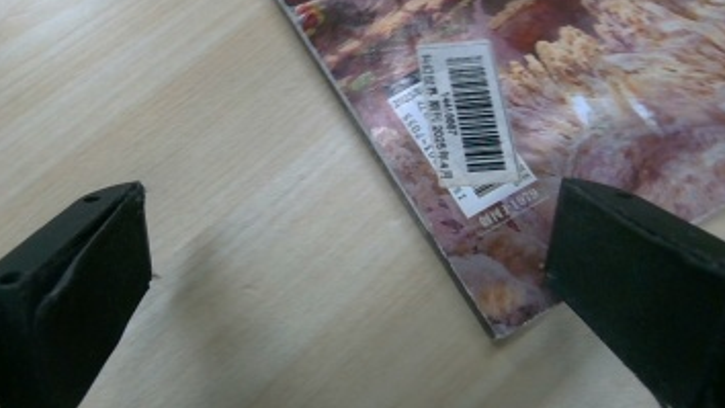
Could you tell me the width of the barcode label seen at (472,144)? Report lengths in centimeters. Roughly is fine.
around 2 centimeters
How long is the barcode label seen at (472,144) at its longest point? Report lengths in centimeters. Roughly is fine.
around 4 centimeters
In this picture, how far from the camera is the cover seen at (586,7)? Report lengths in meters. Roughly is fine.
around 0.12 meters
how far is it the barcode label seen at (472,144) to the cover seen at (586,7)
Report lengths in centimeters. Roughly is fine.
around 5 centimeters
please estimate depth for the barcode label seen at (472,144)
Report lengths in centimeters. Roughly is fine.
around 11 centimeters
